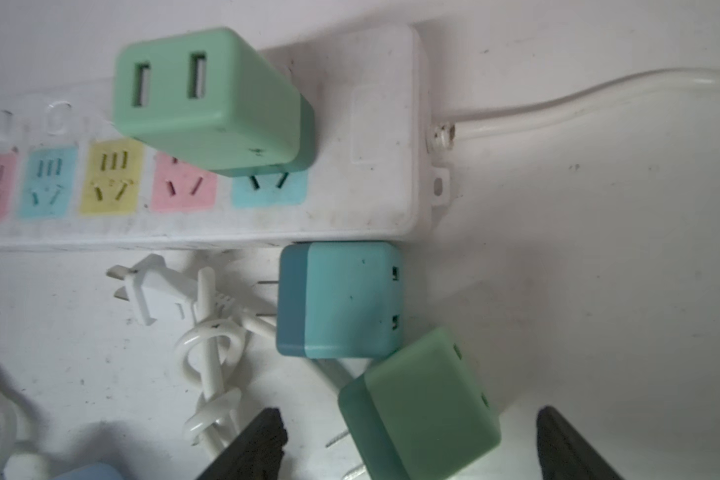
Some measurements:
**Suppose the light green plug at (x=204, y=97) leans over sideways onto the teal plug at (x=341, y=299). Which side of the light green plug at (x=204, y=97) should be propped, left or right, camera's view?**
right

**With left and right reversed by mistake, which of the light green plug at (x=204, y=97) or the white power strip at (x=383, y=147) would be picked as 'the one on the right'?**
the light green plug

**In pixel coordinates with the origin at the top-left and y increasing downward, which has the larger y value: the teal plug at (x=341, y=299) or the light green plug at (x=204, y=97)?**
the teal plug

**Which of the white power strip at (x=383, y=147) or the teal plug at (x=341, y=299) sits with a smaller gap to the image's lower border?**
the teal plug

